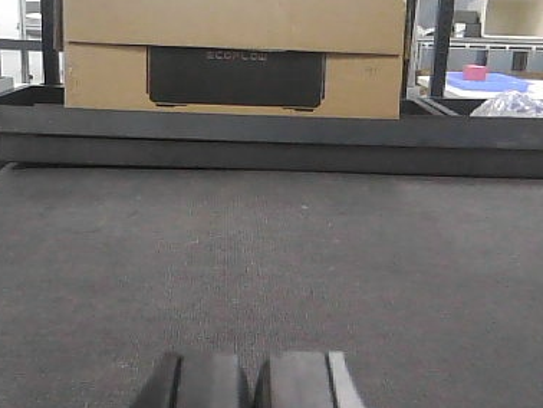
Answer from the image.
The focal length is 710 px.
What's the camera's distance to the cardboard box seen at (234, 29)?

around 906 millimeters

